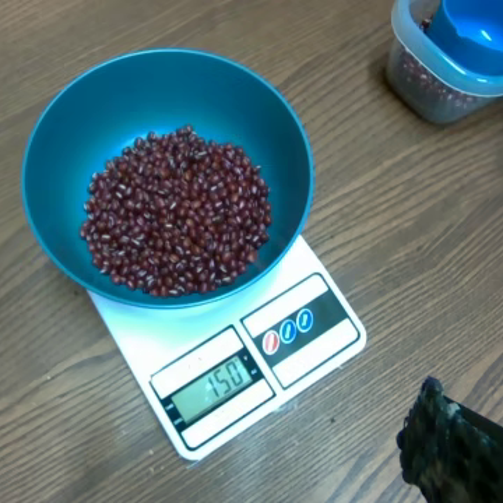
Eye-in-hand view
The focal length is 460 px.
<question>Along the approach direction, how far must the gripper still advance to reach the display at (215,386)?
a: 337 millimeters
b: 164 millimeters</question>
<answer>b</answer>
<question>From the wrist cam's point of view, where is the bowl at (159,90) relative to the gripper's aim, horizontally and vertically?
a: 28 millimeters to the right, 35 millimeters down
b: 28 millimeters to the left, 35 millimeters down
c: 28 millimeters to the left, 35 millimeters up
d: 28 millimeters to the right, 35 millimeters up</question>
<answer>c</answer>
<question>quick check: the display at (215,386) left or right of the tool tip
a: left
b: right</question>
<answer>b</answer>
<question>Project the fingertip-to-blue scoop at (485,25) vector onto the approach axis: how long is it?
a: 362 millimeters
b: 170 millimeters</question>
<answer>a</answer>
<question>Tell me the gap between the fingertips and the scale at (224,356).
a: 102 millimeters
b: 218 millimeters</question>
<answer>b</answer>
